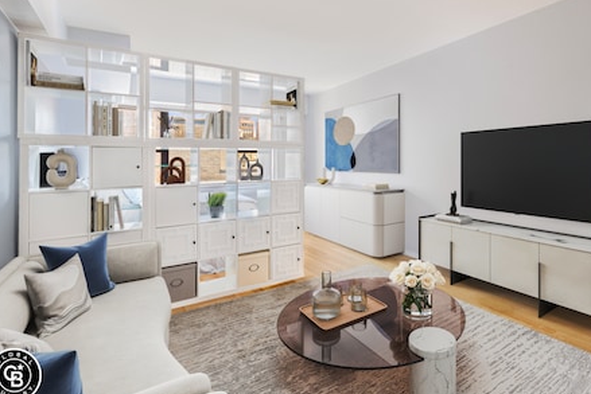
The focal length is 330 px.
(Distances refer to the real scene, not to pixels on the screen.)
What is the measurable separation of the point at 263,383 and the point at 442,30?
358 cm

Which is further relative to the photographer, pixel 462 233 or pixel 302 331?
pixel 462 233

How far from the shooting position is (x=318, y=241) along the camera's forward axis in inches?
219

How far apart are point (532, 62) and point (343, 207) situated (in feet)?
10.00

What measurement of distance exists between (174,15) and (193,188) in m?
1.67

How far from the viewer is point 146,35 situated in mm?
3829

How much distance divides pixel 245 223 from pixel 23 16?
7.50ft

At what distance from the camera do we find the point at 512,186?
307 centimetres

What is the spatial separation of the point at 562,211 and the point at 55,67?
5094 mm

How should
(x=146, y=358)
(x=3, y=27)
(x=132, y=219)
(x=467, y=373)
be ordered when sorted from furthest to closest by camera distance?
(x=132, y=219) > (x=3, y=27) > (x=467, y=373) > (x=146, y=358)

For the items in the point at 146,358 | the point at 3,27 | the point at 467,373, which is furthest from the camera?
the point at 3,27

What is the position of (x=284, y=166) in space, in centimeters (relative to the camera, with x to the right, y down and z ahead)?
(-8, -36, 375)

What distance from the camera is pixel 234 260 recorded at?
3505mm

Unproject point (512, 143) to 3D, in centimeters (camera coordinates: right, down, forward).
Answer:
(216, -54, 302)

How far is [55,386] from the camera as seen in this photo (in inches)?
43.5

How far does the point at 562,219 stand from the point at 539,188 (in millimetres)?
328

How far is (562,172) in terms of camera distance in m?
2.66

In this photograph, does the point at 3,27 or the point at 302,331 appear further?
the point at 3,27

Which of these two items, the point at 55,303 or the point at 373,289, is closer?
the point at 55,303

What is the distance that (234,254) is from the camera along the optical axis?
11.5ft

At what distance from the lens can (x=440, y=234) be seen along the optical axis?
3510 mm

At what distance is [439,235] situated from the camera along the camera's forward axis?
3530 millimetres

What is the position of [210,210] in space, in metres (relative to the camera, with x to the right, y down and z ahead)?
(-0.79, 0.11, 3.44)
